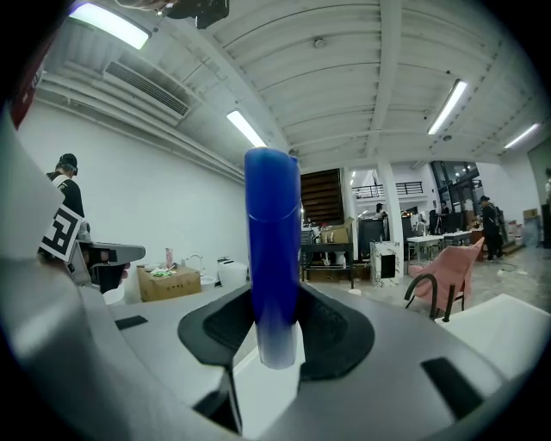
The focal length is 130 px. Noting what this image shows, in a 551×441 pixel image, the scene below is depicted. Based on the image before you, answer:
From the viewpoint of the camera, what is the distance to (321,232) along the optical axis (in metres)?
2.84

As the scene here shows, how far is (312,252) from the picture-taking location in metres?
2.95

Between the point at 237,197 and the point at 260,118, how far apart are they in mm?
2115

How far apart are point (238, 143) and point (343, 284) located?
355.4 cm

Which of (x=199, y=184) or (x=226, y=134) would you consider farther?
(x=199, y=184)

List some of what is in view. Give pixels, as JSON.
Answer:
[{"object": "upright blue bottle", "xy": [273, 225]}]

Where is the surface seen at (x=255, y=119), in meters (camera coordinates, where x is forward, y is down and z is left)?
(1.817, -1.604, 0.356)

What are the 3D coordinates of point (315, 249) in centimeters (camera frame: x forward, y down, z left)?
(238.7, 61.1, -73.4)

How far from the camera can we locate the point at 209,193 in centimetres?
260.1

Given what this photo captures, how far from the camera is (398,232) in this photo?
212.1cm

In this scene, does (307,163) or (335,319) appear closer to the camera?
(335,319)

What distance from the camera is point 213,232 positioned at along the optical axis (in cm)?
262.1

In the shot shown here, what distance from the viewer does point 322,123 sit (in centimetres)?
192.3

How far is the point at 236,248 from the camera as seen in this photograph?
320.7 centimetres

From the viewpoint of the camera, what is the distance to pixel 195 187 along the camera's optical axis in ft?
7.43

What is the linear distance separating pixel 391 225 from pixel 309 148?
247.3 centimetres

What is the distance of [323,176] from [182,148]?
11.405ft

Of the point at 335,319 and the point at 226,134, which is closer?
the point at 335,319
